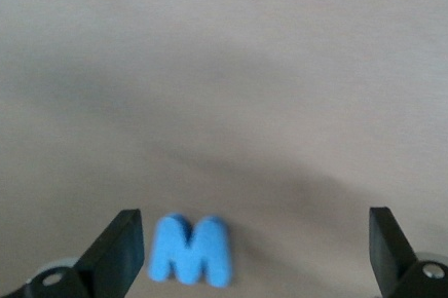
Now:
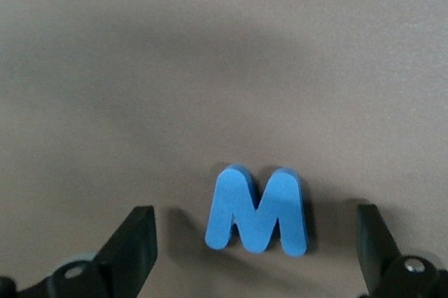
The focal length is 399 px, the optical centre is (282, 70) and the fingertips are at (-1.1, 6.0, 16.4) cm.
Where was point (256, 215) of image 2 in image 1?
[189, 255]
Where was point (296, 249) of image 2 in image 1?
[220, 282]
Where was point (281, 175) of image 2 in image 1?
[209, 223]
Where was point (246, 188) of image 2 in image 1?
[181, 233]
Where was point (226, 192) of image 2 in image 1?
[164, 236]
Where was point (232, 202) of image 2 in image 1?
[170, 244]
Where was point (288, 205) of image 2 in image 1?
[215, 247]
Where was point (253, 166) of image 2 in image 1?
[190, 214]
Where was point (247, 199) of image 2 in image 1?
[182, 242]
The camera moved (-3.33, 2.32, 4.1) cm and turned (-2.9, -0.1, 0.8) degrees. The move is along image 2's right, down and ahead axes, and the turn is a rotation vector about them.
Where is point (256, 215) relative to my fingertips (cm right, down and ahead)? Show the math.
In image 1: (189, 255)
Lens distortion: small
With the camera's turn undone = (189, 255) rotated by (2.9, 0.1, -0.8) degrees = (194, 232)
Disparity in x = 194 − 256 = -62 px
Pixels from centre = 194 − 282 = -88 px
Depth = (focal length × move right − pixels from centre × move ahead) ÷ disparity = (399 × (-3.33) − (-88) × 4.1) ÷ (-62) = (-1328.67 − (-360.8)) ÷ (-62) = -967.87 ÷ (-62) = 15.6 cm
Right of the camera = (x − centre x) × depth ÷ focal length = (256 − 282) × 15.6 ÷ 399 = -1.0 cm
Down from the camera = (y − centre y) × depth ÷ focal length = (215 − 70) × 15.6 ÷ 399 = 5.7 cm
From the fingertips = (right, down, depth) − fingertips = (-1.0, 5.7, 15.6) − (-1.1, 6.0, 16.4) = (0.1, -0.3, -0.8) cm
Is that point where the fingertips would close? yes
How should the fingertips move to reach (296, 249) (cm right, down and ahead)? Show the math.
In image 1: (220, 282)
Lens distortion: small
With the camera's turn undone = (220, 282) rotated by (2.9, 0.1, -0.8) degrees = (225, 258)
Disparity in x = 225 − 296 = -71 px
Pixels from centre = 225 − 282 = -57 px
Depth = (focal length × move right − pixels from centre × move ahead) ÷ disparity = (399 × (-3.33) − (-57) × 4.1) ÷ (-71) = (-1328.67 − (-233.7)) ÷ (-71) = -1094.97 ÷ (-71) = 15.4 cm
Right of the camera = (x − centre x) × depth ÷ focal length = (296 − 282) × 15.4 ÷ 399 = 0.5 cm
Down from the camera = (y − centre y) × depth ÷ focal length = (249 − 70) × 15.4 ÷ 399 = 6.9 cm
From the fingertips = (right, down, depth) − fingertips = (0.5, 6.9, 15.4) − (-1.1, 6.0, 16.4) = (1.6, 0.9, -1.0) cm
Is that point where the fingertips would close? yes
